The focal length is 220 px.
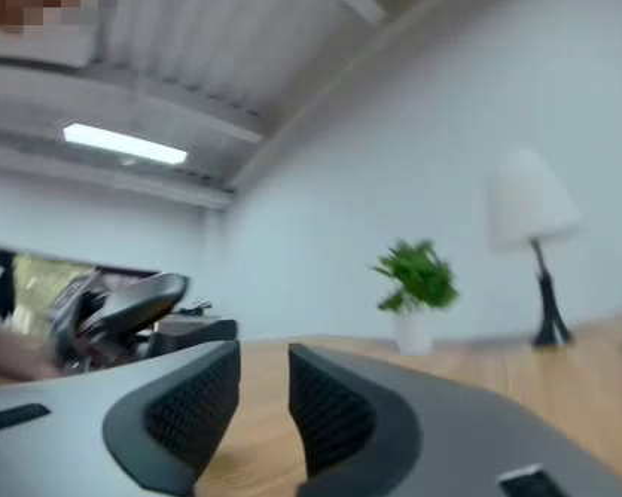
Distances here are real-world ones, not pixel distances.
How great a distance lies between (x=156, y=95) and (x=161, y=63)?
1.119 ft

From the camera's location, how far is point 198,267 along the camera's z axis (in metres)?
3.44

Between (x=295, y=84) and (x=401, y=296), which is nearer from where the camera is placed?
(x=401, y=296)

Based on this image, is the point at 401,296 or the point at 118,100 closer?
the point at 401,296

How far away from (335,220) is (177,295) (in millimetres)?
1655

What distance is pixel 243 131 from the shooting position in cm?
220.2

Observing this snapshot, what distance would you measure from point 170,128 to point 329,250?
2492 mm

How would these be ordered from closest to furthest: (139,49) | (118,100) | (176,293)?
(176,293) → (139,49) → (118,100)

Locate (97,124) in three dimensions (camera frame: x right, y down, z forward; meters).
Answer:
(-2.638, -1.595, 1.780)

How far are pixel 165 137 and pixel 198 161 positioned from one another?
0.68 metres

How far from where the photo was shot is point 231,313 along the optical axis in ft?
9.36

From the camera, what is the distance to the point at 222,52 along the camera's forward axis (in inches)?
59.72

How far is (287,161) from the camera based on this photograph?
225.3cm

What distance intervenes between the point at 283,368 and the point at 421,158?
1363mm

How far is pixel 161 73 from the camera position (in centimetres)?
152.5

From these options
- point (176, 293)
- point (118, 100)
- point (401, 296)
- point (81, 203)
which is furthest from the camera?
point (81, 203)

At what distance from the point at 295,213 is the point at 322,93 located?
45.32 inches

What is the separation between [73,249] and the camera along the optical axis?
2.13 metres

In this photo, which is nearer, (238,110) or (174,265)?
(238,110)

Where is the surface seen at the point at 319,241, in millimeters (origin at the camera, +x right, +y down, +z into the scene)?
(69, -55, 1868)

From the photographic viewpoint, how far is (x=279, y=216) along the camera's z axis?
2.29m

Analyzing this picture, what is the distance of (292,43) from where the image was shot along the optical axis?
5.173 feet

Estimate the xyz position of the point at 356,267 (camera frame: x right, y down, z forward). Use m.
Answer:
(0.318, 0.130, 1.598)
